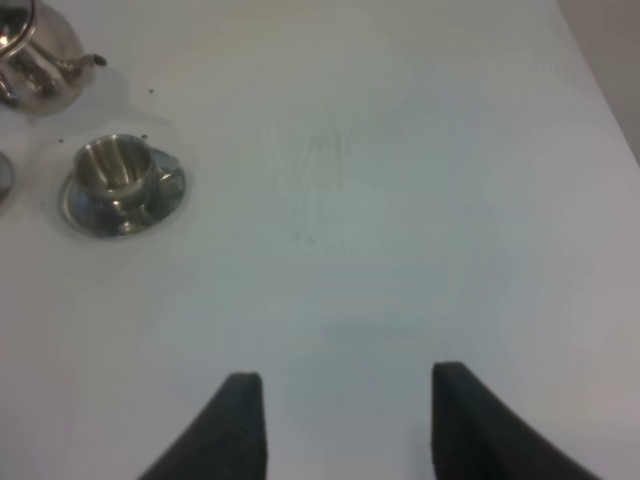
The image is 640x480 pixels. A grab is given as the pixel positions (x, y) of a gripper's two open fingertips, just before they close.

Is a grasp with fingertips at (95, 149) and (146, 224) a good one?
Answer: Yes

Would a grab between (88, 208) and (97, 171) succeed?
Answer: No

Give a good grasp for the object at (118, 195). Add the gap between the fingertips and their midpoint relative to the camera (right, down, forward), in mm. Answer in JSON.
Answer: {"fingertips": [[62, 214], [182, 176]], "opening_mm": 89, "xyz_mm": [-146, -34, 454]}

